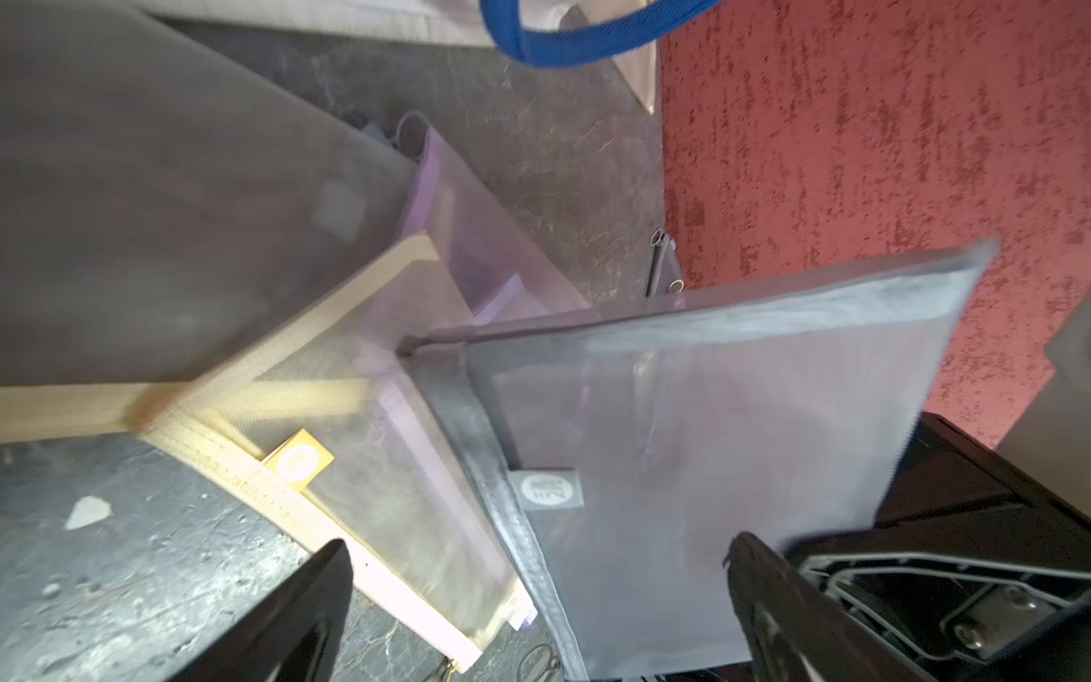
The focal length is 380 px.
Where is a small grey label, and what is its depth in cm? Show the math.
Location: (547, 489)
Edge pixels: (517, 491), (580, 486)
Size in the image = √((580 − 517)² + (491 − 486)²) = 63 px
Actual size ≈ 1.8 cm
Distance = focal length × actual size / size in the image = 380 × 1.8 / 63 = 10.9 cm
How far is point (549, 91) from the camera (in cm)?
32.2
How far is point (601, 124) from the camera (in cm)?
40.4
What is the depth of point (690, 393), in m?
0.091
